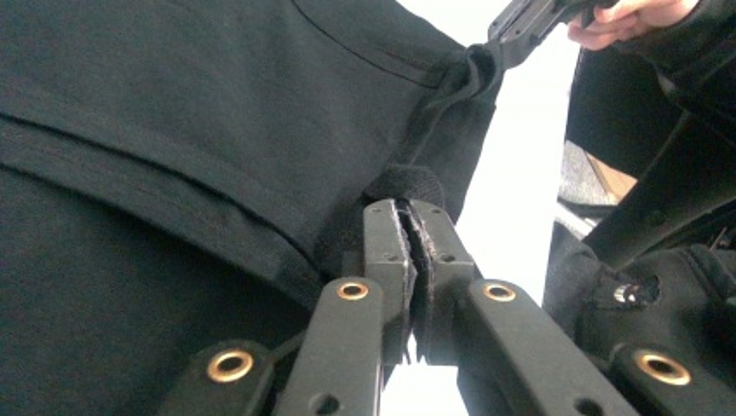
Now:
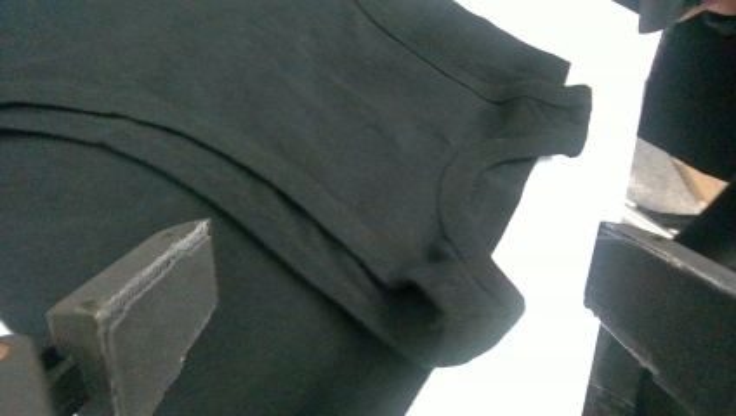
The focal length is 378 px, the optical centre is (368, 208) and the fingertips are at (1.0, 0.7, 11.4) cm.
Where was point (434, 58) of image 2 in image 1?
[370, 49]
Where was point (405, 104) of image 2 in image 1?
[340, 99]
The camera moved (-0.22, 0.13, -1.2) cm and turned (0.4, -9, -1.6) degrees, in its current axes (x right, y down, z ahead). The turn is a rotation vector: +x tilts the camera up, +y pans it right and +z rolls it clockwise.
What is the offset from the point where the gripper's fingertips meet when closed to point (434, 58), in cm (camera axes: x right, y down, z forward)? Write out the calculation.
Same point in image 1: (370, 49)
Lens distortion: small
With the camera's turn undone = (370, 49) rotated by (-0.4, 9, 1.6) degrees = (434, 51)
Disparity in y = 51 - 58 = -7 px, too small to triangulate
Depth by eye ~ 27.5 cm
Right of the camera = (x - centre x) * depth / focal length = (434 - 368) * 27.5 / 378 = 4.8 cm
Down from the camera = (y - centre y) * depth / focal length = (58 - 208) * 27.5 / 378 = -10.9 cm
From the fingertips = (right, down, depth) - fingertips = (4.8, -10.9, 27.5) - (1.0, 0.7, 11.4) = (3.8, -11.6, 16.1) cm
Between the fingers? no
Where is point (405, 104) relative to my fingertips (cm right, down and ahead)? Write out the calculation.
Same point in image 1: (340, 99)
Lens distortion: small
With the camera's turn undone = (340, 99) rotated by (-0.4, 9, 1.6) degrees = (403, 102)
Disparity in x = 403 - 405 = -2 px, too small to triangulate
Depth by eye ~ 23.8 cm
Right of the camera = (x - centre x) * depth / focal length = (405 - 368) * 23.8 / 378 = 2.3 cm
Down from the camera = (y - centre y) * depth / focal length = (104 - 208) * 23.8 / 378 = -6.5 cm
From the fingertips = (right, down, depth) - fingertips = (2.3, -6.5, 23.8) - (1.0, 0.7, 11.4) = (1.3, -7.2, 12.4) cm
Between the fingers? no
